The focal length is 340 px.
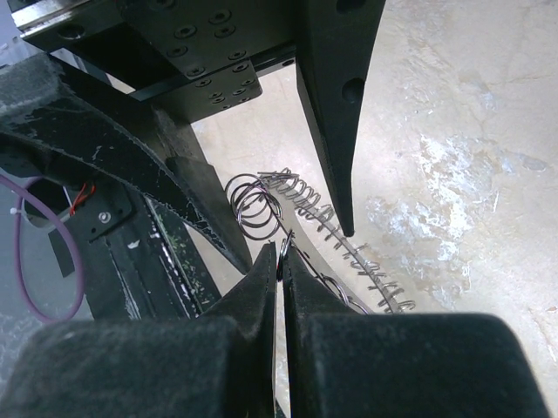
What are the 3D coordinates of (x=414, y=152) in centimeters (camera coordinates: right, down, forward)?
(13.5, -6.3, 35.4)

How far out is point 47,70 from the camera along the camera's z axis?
0.075 meters

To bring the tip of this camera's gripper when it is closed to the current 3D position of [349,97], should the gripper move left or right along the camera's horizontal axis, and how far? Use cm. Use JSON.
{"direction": "right", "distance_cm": 2.2}

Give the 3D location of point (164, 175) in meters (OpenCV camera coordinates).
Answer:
(-0.041, -0.013, 0.117)

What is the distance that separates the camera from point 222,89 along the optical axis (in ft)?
0.462

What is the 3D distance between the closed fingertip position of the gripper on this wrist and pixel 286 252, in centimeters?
2.3

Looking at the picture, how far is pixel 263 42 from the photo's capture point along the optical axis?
4.50 inches

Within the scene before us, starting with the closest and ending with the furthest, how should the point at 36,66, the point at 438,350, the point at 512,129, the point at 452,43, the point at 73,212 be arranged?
the point at 438,350, the point at 36,66, the point at 512,129, the point at 452,43, the point at 73,212

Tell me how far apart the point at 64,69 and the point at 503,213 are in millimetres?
353

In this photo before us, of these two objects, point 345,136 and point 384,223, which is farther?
point 384,223

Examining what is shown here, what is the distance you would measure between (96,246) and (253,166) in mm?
212

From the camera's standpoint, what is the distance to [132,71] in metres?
0.121

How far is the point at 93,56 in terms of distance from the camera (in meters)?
0.109

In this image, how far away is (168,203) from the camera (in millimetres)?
127

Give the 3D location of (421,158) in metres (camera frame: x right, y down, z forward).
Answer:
(0.140, -0.056, 0.350)

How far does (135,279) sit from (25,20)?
34.7 cm

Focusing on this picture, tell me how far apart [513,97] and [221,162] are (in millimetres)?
320

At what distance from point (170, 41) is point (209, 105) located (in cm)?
6.1

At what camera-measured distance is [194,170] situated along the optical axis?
0.454 ft

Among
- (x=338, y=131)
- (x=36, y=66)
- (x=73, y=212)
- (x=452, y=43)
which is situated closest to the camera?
(x=36, y=66)

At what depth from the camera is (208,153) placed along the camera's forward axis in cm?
41.2

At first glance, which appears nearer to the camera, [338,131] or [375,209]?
[338,131]

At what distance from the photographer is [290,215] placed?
369 mm

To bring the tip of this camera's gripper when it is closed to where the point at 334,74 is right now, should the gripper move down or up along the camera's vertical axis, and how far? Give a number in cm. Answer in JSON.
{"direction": "up", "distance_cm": 5.7}

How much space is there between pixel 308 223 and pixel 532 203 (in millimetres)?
212

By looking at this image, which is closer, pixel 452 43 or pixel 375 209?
pixel 375 209

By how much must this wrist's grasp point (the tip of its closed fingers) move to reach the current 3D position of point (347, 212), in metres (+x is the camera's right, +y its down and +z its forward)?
(0.029, -0.016, 0.001)
